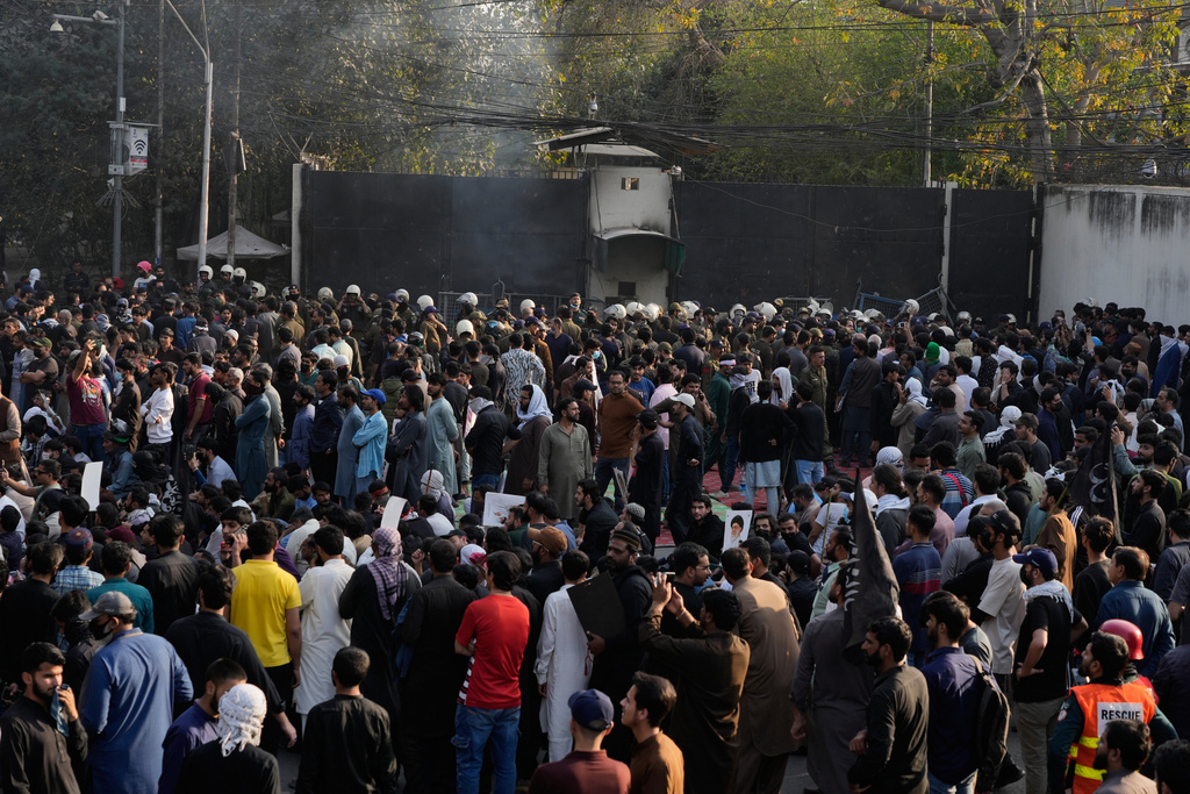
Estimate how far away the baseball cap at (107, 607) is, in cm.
1000.0
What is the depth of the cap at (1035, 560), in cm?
1200.0
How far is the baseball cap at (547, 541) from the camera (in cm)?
1270.0
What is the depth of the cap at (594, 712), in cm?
860.0
